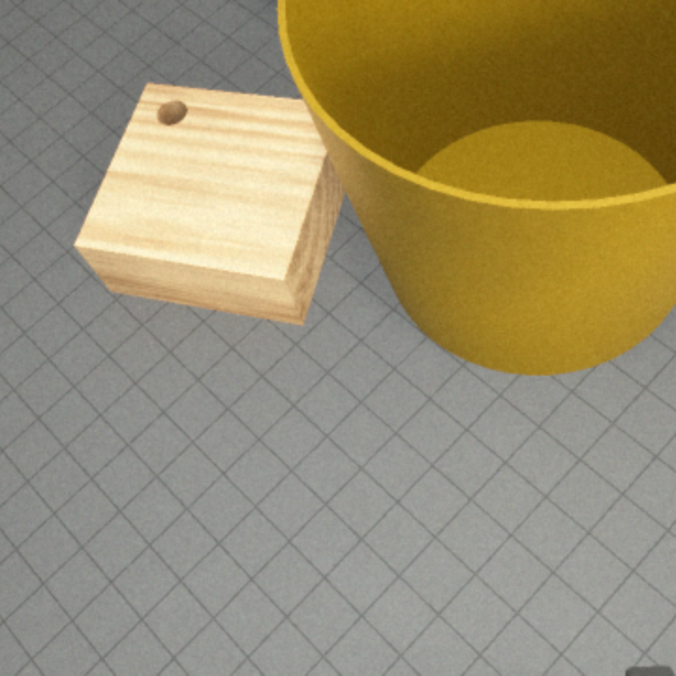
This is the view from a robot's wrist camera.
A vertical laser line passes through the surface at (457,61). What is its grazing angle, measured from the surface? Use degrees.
7 degrees
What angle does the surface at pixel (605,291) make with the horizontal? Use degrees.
83 degrees
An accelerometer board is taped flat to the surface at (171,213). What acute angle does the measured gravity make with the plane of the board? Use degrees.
90 degrees
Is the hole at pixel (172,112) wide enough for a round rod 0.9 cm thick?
Yes
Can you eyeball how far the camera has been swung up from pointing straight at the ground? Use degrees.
28 degrees
